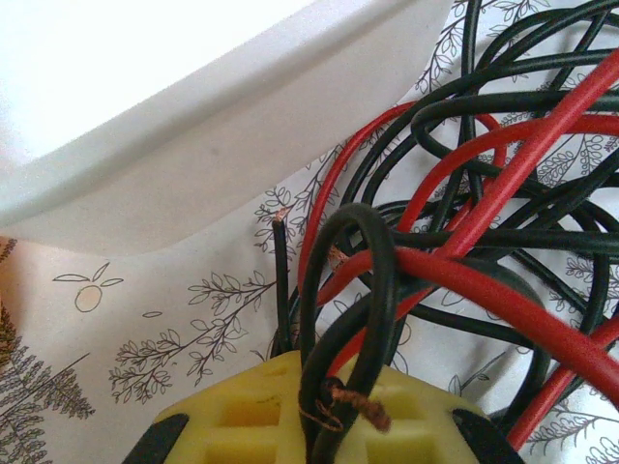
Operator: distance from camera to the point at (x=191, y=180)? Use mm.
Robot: The point at (x=191, y=180) sits 78 mm from the camera.
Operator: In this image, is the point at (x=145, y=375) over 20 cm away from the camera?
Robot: no
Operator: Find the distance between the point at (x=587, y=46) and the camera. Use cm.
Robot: The camera is separated from the point at (x=587, y=46) by 11.8 cm.
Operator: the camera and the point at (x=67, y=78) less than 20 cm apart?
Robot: yes
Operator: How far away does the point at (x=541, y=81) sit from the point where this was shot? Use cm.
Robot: Seen from the camera, the point at (x=541, y=81) lies at a depth of 12.2 cm.
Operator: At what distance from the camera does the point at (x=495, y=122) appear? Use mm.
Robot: The z-distance from the camera to the point at (x=495, y=122) is 113 mm.
